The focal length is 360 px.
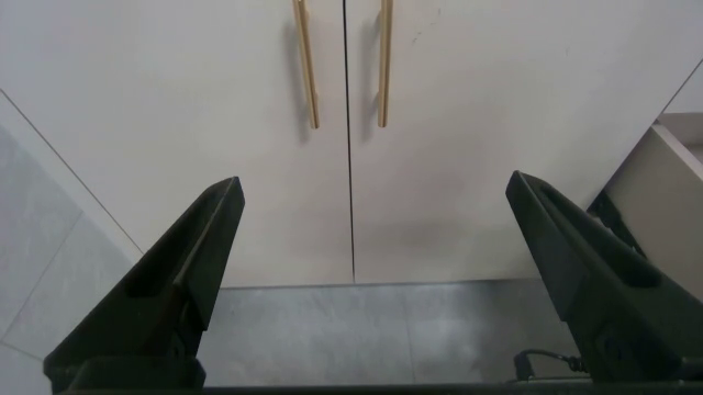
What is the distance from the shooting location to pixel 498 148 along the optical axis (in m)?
0.480

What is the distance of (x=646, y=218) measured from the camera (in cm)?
49.9

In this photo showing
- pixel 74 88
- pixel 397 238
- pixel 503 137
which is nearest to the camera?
pixel 74 88

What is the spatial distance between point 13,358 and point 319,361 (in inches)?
19.09

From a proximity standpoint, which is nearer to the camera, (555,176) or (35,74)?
(35,74)

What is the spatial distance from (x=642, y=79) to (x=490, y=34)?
8.00 inches

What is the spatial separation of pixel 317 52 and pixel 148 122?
0.732 ft

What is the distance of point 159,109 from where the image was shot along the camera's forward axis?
41.0 cm

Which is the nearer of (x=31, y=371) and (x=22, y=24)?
(x=22, y=24)

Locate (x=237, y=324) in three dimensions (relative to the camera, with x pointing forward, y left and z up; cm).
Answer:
(78.4, 24.8, -27.2)

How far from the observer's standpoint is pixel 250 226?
58.5 cm

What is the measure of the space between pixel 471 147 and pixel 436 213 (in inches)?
5.53

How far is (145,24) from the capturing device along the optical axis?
33.8cm

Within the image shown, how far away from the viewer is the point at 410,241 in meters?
0.640

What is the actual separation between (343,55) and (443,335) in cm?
64.3

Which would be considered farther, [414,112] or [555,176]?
[555,176]

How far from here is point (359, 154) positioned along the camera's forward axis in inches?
18.75

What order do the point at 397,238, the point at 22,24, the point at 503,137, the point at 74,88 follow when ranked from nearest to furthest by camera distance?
the point at 22,24 < the point at 74,88 < the point at 503,137 < the point at 397,238

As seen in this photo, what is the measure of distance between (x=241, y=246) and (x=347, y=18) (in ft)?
1.395

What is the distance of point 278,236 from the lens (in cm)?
60.7

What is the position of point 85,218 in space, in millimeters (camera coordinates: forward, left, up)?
(554, 417, -28)

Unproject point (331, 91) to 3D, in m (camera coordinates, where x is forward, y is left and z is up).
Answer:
(0.401, 0.021, 0.124)

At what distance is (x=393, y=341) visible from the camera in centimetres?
76.9
